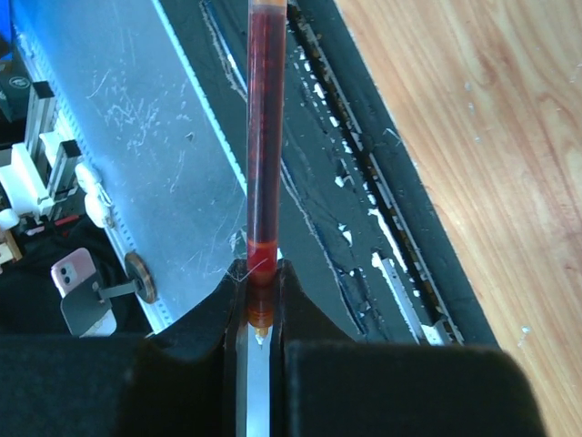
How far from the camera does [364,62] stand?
0.835ft

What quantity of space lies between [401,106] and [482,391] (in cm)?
21.6

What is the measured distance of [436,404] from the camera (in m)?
0.031

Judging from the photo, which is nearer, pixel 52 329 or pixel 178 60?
pixel 178 60

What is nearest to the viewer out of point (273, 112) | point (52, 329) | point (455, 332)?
point (273, 112)

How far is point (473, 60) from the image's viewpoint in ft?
0.633

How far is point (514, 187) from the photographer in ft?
0.659

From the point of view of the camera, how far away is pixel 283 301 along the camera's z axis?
98 millimetres

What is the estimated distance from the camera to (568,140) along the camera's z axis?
17.8 centimetres

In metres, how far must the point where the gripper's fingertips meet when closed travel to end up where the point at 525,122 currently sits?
0.142

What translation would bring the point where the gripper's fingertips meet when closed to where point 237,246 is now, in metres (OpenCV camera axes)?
(-0.045, 0.010, 0.251)

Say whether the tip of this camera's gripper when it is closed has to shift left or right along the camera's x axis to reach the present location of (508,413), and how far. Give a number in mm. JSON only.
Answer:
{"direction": "right", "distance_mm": 27}

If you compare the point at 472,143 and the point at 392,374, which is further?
the point at 472,143

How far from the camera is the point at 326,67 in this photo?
0.269 meters

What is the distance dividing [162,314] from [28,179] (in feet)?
1.410

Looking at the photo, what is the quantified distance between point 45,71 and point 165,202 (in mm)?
359

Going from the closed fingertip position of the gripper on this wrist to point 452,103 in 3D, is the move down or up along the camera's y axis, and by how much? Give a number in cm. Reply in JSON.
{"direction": "up", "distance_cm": 7.9}

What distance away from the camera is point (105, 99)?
50.2cm

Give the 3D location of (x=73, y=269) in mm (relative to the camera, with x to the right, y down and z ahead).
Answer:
(-326, 77, 575)

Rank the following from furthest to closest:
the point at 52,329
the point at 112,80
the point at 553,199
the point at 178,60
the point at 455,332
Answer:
the point at 52,329 → the point at 112,80 → the point at 178,60 → the point at 455,332 → the point at 553,199

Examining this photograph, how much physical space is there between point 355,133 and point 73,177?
0.647 m

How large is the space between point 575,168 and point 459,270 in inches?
3.70

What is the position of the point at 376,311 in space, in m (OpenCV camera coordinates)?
(0.066, 0.072, 0.302)

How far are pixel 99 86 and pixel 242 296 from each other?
1.654 feet

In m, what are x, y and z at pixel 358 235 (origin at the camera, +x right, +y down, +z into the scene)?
(0.049, 0.012, 0.285)

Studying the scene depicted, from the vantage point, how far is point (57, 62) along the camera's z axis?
57.4 centimetres
